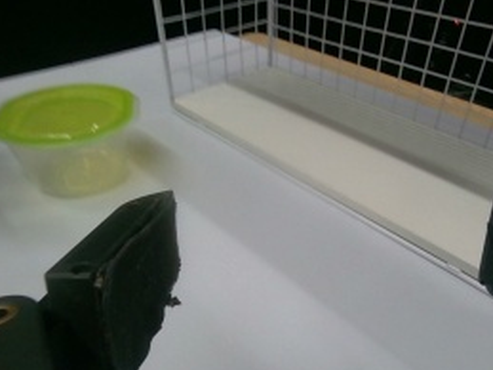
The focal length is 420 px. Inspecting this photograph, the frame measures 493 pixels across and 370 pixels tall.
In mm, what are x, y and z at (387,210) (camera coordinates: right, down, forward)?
(109, 20, 309)

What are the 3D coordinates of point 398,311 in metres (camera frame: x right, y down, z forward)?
(0.096, 0.080, 0.250)

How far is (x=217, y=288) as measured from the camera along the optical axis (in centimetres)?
27.2

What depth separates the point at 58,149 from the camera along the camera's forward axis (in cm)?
33.1

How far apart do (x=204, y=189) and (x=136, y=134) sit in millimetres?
124

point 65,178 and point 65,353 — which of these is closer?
point 65,353

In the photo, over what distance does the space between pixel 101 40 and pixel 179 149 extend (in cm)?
48.1

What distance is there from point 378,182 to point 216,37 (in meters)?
0.459

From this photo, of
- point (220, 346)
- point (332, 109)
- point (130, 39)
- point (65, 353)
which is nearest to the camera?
point (65, 353)

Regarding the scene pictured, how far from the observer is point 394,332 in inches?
9.35

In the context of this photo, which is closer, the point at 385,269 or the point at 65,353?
the point at 65,353

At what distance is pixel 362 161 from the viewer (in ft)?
1.195

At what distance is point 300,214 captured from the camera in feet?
1.080

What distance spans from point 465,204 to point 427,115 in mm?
149

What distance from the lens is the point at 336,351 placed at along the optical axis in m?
0.230

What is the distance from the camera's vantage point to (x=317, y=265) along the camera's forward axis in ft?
0.933

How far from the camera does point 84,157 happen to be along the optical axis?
0.341 m
